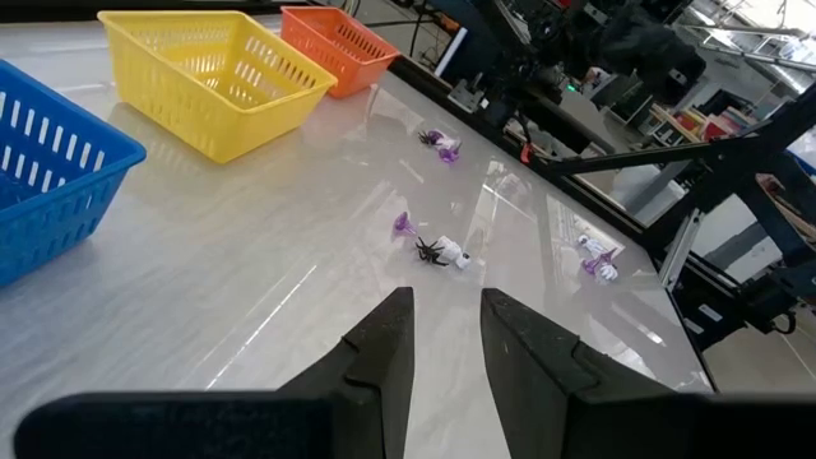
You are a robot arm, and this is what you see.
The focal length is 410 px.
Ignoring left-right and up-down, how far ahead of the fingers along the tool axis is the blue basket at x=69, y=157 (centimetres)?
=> The forward offset of the blue basket at x=69, y=157 from the gripper's fingertips along the approach axis is 10.4 centimeters.
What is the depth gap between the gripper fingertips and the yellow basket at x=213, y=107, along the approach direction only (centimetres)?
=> To be level with the yellow basket at x=213, y=107, the gripper must still advance 18.3 centimeters.
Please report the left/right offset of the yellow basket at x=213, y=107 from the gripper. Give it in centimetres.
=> Relative to the jaws, the side-to-side position of the yellow basket at x=213, y=107 is 14.0 centimeters left.
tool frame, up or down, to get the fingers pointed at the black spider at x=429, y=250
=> In the gripper's own frame, the vertical direction toward the black spider at x=429, y=250 is down.
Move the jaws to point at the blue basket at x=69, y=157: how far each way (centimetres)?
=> You point straight at the blue basket at x=69, y=157 after moving 17.8 centimeters left and 2.2 centimeters up.
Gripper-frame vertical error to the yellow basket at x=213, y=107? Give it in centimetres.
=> The gripper's vertical error to the yellow basket at x=213, y=107, expressed in its own frame, is 4.1 centimeters up.
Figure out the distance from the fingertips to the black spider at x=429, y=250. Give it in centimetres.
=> Straight-line range from the fingertips to the black spider at x=429, y=250: 25.2 centimeters.
